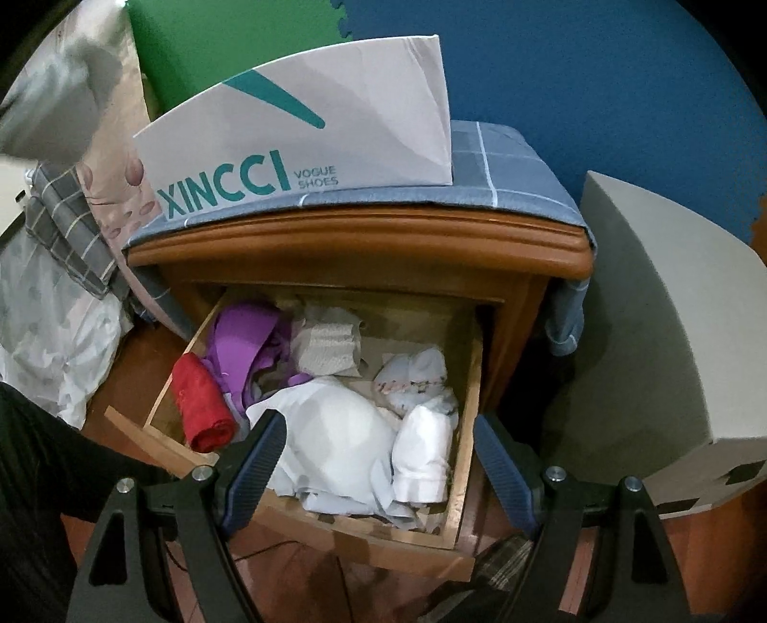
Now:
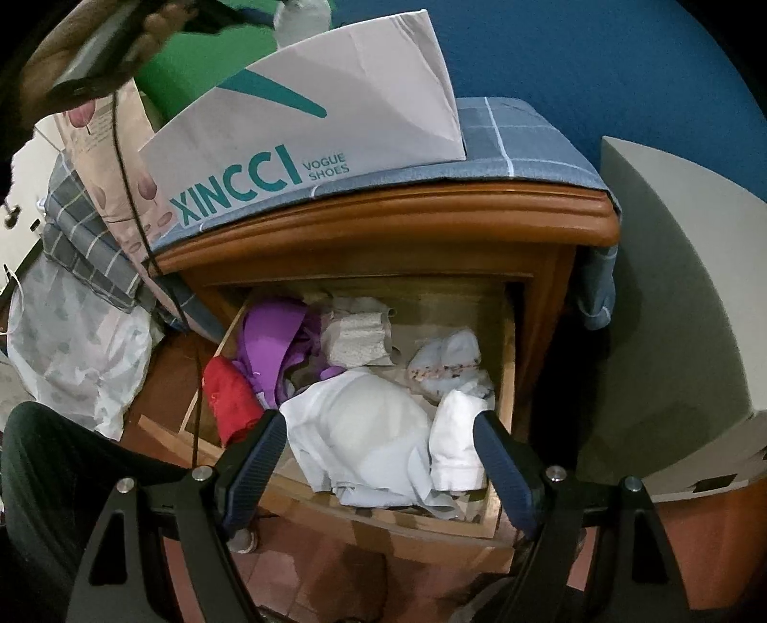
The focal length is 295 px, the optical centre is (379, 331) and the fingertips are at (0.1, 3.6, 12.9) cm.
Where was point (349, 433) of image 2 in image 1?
[314, 440]
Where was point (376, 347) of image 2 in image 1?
[345, 358]
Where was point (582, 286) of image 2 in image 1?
[552, 314]
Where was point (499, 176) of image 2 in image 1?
[483, 205]
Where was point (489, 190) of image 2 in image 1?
[472, 218]
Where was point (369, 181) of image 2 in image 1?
[356, 196]
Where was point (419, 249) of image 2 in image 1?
[396, 267]
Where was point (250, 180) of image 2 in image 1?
[240, 181]
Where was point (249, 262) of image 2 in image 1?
[228, 263]
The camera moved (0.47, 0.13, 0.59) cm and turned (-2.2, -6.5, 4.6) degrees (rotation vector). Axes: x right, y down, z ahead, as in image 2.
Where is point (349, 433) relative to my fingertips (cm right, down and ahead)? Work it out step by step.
Same point in image 1: (314, 440)
Lens distortion: small
With the camera's turn undone = (314, 440) rotated by (2.2, 6.5, -4.6) degrees = (357, 429)
Disparity in x = 357 − 349 = 8 px, too small to triangulate
Estimated depth ≈ 25.7 cm
Right of the camera ≈ -2.8 cm
Down from the camera ≈ 9.4 cm
From the fingertips = (right, down, depth) − fingertips = (-2.8, 9.4, 25.7) − (0.1, 3.6, 12.9) = (-2.9, 5.8, 12.8) cm
Between the fingers? no
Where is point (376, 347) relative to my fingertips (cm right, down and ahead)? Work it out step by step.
Same point in image 1: (345, 358)
Lens distortion: small
With the camera's turn undone = (345, 358) rotated by (2.2, 6.5, -4.6) degrees = (380, 348)
Disparity in x = 380 − 376 = 4 px, too small to triangulate
Estimated depth ≈ 32.5 cm
Right of the camera = (x − centre x) × depth ÷ focal length = (376 − 379) × 32.5 ÷ 295 = -0.3 cm
Down from the camera = (y − centre y) × depth ÷ focal length = (347 − 331) × 32.5 ÷ 295 = 1.8 cm
From the fingertips = (right, down, depth) − fingertips = (-0.3, 1.8, 32.5) − (0.1, 3.6, 12.9) = (-0.4, -1.8, 19.6) cm
Between the fingers? no
